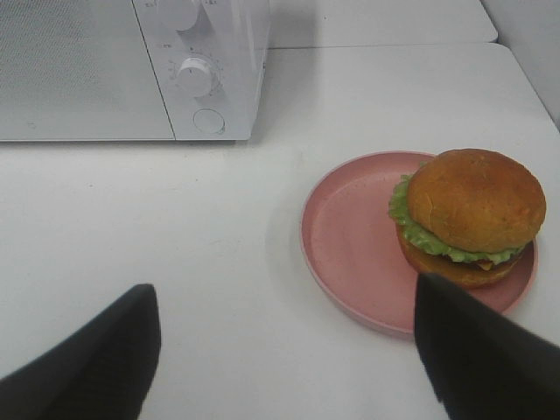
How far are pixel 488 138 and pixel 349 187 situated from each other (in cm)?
19.3

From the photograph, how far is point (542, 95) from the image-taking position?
0.557 m

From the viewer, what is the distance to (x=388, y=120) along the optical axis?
553 mm

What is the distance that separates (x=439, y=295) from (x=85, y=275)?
38.4 centimetres

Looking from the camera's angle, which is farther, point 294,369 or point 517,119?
point 517,119

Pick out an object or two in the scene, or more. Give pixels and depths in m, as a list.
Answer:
- burger [472, 214]: 0.328 m
- pink plate [350, 237]: 0.428 m

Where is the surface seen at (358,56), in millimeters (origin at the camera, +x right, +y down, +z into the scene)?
(116, -205, 655)

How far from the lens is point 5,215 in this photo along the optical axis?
1.552 ft

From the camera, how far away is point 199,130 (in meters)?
0.508

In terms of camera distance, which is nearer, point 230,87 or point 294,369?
point 294,369

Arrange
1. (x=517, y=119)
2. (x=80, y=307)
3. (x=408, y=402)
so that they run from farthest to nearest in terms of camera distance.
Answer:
(x=517, y=119), (x=80, y=307), (x=408, y=402)

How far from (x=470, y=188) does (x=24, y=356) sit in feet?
1.266

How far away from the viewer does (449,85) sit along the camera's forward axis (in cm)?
60.1

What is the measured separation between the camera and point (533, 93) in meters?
0.580

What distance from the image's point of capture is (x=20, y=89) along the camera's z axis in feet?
1.558

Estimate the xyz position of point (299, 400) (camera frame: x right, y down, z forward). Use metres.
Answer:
(0.014, 0.154, 0.329)

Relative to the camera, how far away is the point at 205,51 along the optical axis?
0.432 meters

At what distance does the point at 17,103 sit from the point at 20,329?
0.250 m
